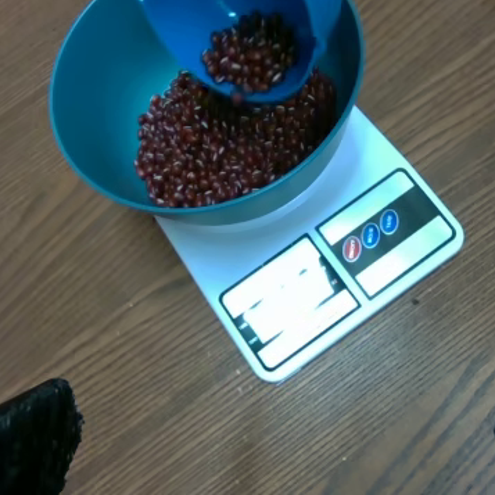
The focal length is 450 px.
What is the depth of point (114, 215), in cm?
32.5
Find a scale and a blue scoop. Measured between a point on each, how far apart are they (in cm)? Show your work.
Scale: at (298, 271), depth ≈ 27.4 cm
Blue scoop: at (187, 17), depth ≈ 27.2 cm
Difference in the image plane ≈ 16.8 cm
Depth difference = 27.4 − 27.2 = 0.2 cm
Total distance = √(difference in the image plane² + depth difference²) = √(16.8² + 0.2²) = 16.8 cm
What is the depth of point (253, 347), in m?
0.265
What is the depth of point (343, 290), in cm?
26.9
